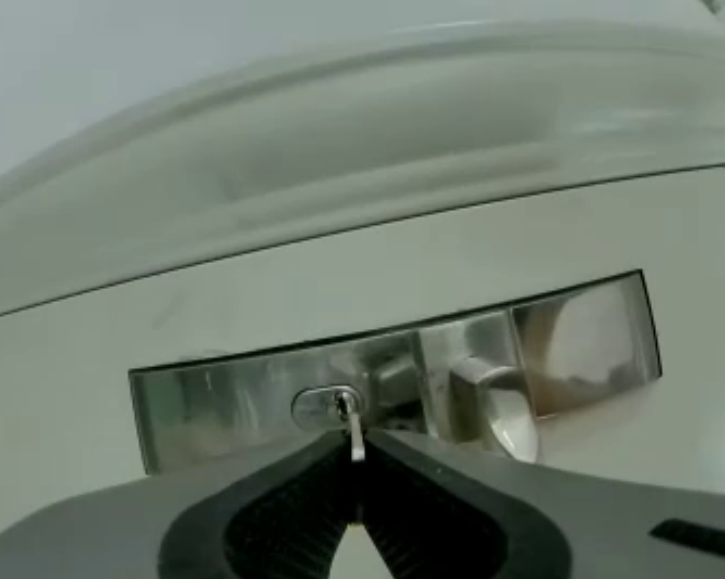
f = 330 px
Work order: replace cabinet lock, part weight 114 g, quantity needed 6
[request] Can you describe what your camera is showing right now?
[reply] My dark gripper fingers are in front of a pale, smooth surface with a long, shiny metal panel set into it. The fingers are holding a small metal piece up to a lock on the panel, and a protruding metal handle or latch is to the right of it.
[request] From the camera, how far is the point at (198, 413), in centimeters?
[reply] About 17.7 cm
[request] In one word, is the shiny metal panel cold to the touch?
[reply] Unknown
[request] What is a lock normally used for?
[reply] It is used to keep something closed so that only someone with the right key can open it.
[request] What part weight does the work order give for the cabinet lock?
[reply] It gives 114 g.
